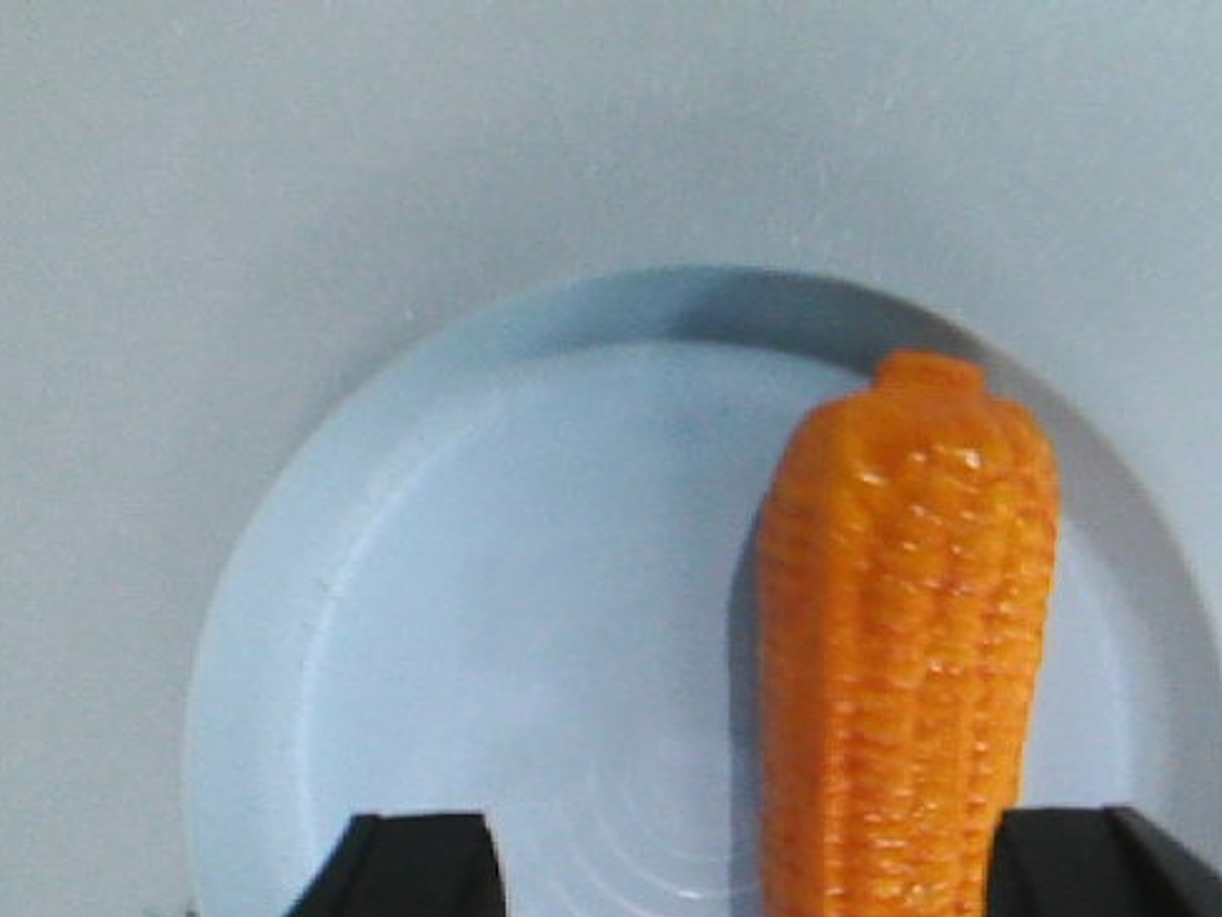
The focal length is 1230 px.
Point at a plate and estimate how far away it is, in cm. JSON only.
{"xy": [482, 607], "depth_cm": 23.2}
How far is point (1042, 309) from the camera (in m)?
0.224
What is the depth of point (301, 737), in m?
0.235
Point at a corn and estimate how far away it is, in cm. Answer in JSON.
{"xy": [910, 512], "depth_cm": 18.3}
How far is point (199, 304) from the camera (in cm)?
22.9
